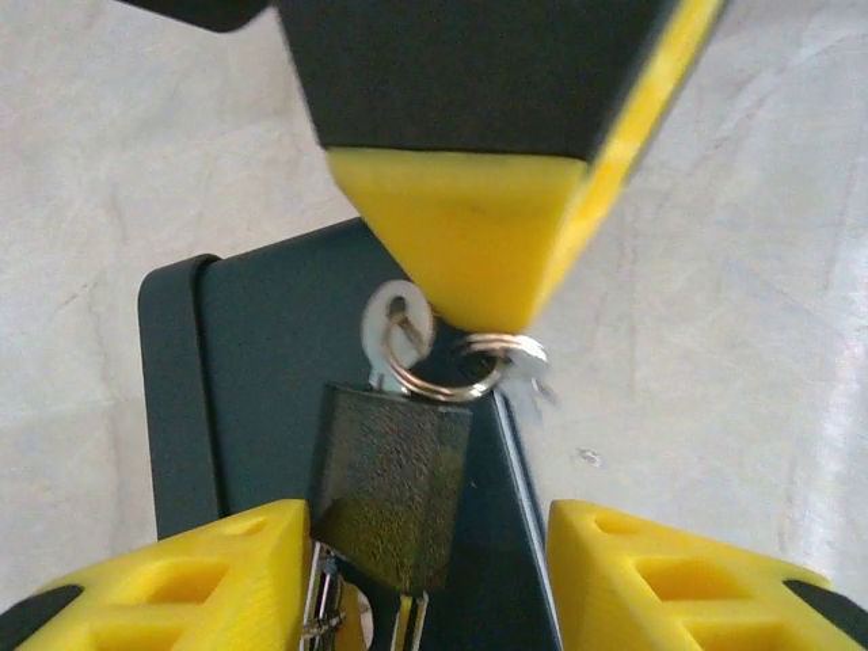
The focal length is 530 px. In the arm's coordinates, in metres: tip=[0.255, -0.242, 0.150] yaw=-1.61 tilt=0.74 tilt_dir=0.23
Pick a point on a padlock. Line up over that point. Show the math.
Padlock: pixel (395, 490)
Going straight down, the gripper lands at: (430, 528)
Offset right in the picture ≈ -0.003 m
Offset up in the picture ≈ 0.007 m
Picture right, in the arm's axes = (cos(yaw), sin(yaw)) = (cos(-1.61), sin(-1.61)) = (-0.039, -0.999)
Picture up, in the arm's axes = (-sin(yaw), cos(yaw)) = (0.999, -0.039)
Move = offset right · picture right + offset up · picture up = -0.003 · (-0.039, -0.999) + 0.007 · (0.999, -0.039) = (0.007, 0.003) m
Goal = tip + move = (0.255, -0.242) + (0.007, 0.003) = (0.262, -0.239) m
Length of the move = √(0.007² + 0.003²) = 0.008 m
Lined up to begin with (within 0.02 m)? 0.008 < 0.02, so yes
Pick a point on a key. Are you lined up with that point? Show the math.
Key: pixel (395, 324)
Going straight down, the gripper lands at: (430, 528)
Offset right in the picture ≈ -0.008 m
Offset up in the picture ≈ 0.038 m
Picture right, in the arm's axes = (cos(yaw), sin(yaw)) = (cos(-1.61), sin(-1.61)) = (-0.039, -0.999)
Picture up, in the arm's axes = (-sin(yaw), cos(yaw)) = (0.999, -0.039)
Move = offset right · picture right + offset up · picture up = -0.008 · (-0.039, -0.999) + 0.038 · (0.999, -0.039) = (0.038, 0.007) m
Goal = tip + move = (0.255, -0.242) + (0.038, 0.007) = (0.293, -0.235) m
Length of the move = √(0.038² + 0.007²) = 0.039 m
Lined up (within 0.02 m)? 0.039 ≥ 0.02, so no
